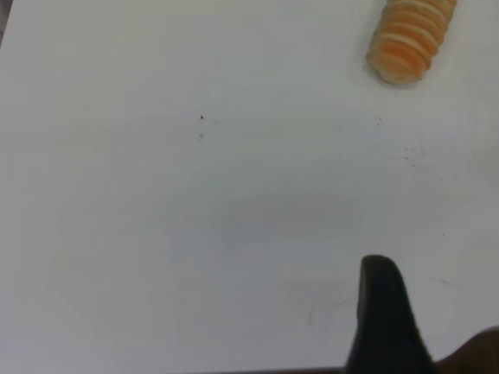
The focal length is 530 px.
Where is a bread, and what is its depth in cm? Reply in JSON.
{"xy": [408, 37], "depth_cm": 48.8}
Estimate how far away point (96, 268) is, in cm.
43.6
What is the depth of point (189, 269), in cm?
43.5
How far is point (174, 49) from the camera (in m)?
0.533
